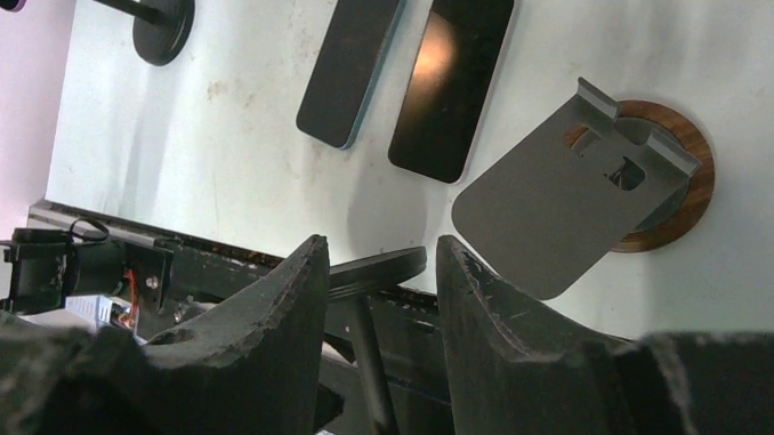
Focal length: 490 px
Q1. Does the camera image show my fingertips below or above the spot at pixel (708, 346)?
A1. above

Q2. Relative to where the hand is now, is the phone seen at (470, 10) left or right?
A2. right

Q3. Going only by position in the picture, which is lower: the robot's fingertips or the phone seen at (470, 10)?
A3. the robot's fingertips

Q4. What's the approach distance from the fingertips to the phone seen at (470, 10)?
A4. about 0.255 meters

